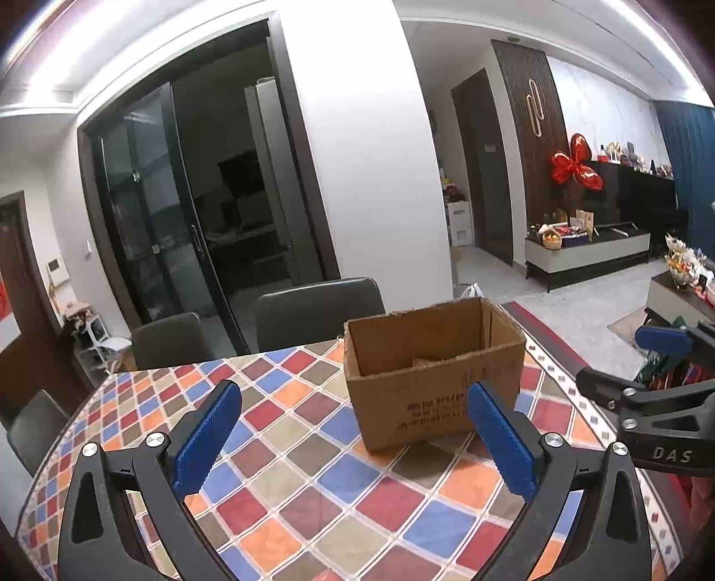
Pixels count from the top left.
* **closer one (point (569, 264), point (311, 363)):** point (311, 363)
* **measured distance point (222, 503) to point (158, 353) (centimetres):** 68.2
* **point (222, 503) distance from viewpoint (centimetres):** 30.3
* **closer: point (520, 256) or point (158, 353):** point (158, 353)
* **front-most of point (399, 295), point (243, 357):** point (243, 357)
